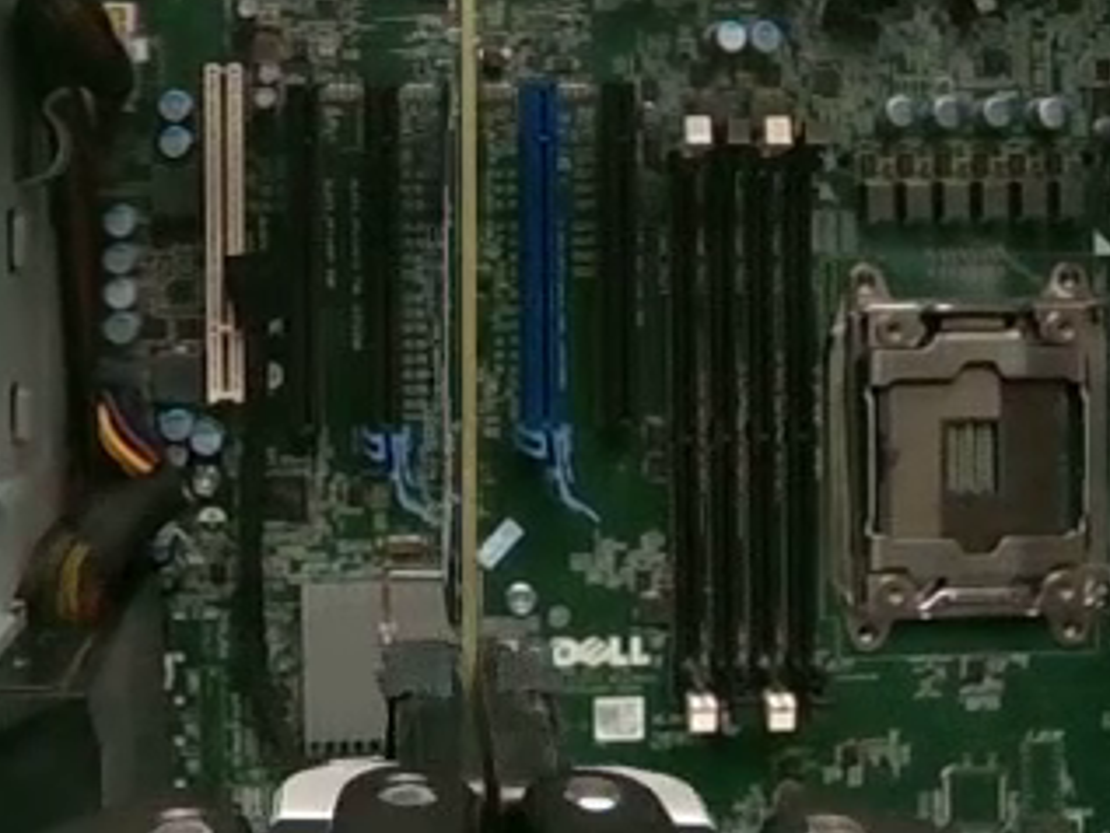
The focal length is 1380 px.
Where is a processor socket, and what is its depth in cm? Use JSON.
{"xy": [968, 407], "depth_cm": 36.4}
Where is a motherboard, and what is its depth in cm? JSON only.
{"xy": [726, 306], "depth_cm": 36.2}
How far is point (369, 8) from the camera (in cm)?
36.3
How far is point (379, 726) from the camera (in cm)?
35.1
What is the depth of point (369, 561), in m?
0.36
